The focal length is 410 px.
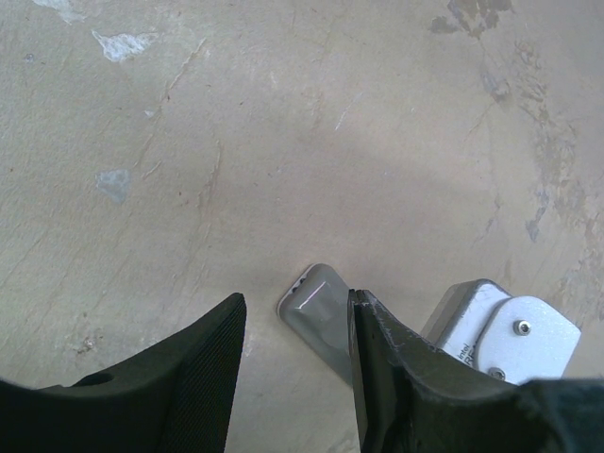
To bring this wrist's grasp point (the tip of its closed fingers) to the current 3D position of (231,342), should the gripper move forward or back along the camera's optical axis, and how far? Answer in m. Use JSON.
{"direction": "back", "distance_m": 0.026}

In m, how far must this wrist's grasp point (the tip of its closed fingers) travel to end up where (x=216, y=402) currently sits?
0.052

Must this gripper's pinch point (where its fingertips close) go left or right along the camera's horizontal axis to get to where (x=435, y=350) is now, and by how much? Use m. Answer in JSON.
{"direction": "right", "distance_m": 0.031}

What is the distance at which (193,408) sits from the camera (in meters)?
0.087

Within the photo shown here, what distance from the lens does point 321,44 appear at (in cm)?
27.1

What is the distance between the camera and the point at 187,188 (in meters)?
0.237

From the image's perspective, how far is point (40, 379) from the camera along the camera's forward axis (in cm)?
21.0

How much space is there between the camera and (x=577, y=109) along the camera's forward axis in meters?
0.458

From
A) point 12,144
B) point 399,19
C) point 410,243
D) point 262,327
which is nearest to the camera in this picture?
point 12,144

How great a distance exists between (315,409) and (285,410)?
0.028m

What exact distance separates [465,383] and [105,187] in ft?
0.662

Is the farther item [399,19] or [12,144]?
[399,19]

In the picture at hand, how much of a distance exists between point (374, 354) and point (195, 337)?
0.160 ft

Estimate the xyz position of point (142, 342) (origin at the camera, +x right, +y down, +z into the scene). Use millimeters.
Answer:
(-90, 66, 235)

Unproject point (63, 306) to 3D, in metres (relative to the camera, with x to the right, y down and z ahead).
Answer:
(-0.122, 0.041, 0.212)

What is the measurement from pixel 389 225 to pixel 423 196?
4.4 cm

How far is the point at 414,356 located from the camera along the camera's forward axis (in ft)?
0.286

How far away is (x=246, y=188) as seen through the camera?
25.6cm

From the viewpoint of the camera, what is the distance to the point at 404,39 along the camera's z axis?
308 millimetres

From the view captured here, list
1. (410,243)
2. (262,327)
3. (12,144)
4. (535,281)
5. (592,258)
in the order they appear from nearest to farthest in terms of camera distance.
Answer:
1. (12,144)
2. (262,327)
3. (410,243)
4. (535,281)
5. (592,258)

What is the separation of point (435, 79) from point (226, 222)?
21.2 cm

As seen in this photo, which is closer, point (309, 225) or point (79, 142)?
point (79, 142)

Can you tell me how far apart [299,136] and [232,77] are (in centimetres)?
5.6

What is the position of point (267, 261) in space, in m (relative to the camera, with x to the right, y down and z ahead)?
(-0.022, 0.023, 0.270)

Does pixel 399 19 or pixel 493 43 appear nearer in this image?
pixel 399 19

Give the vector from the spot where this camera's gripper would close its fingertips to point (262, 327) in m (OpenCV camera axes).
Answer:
(-0.026, 0.043, 0.126)

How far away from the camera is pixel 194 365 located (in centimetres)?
8.8
